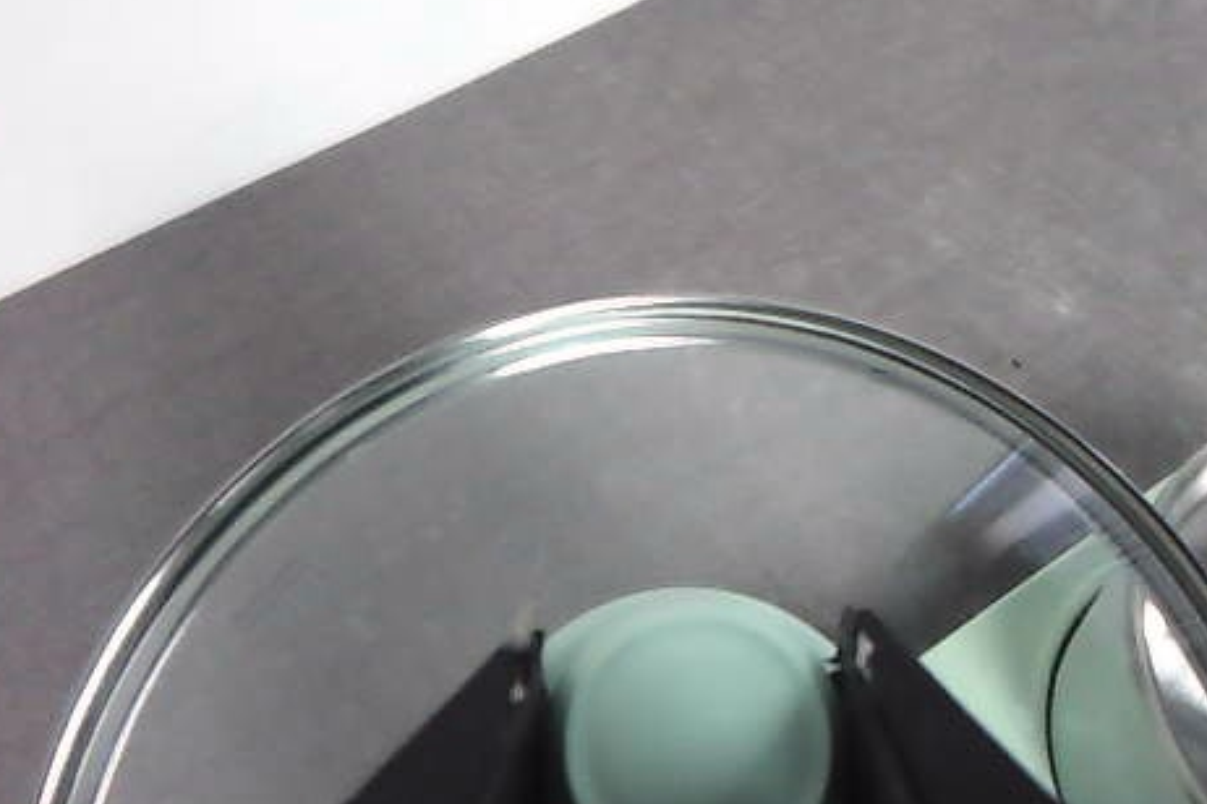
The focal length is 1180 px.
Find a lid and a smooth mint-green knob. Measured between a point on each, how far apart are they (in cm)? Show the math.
Lid: pixel (560, 460), depth ~ 46.2 cm
Smooth mint-green knob: pixel (693, 726), depth ~ 10.5 cm
Difference in the image plane ~ 5.2 cm
Depth difference = 46.2 - 10.5 = 35.7 cm
Straight-line distance = sqrt(difference in the image plane**2 + depth difference**2) = sqrt(5.2**2 + 35.7**2) = 36.1 cm
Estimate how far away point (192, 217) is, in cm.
55.7
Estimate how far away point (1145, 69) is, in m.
0.613
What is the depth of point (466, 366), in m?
0.167
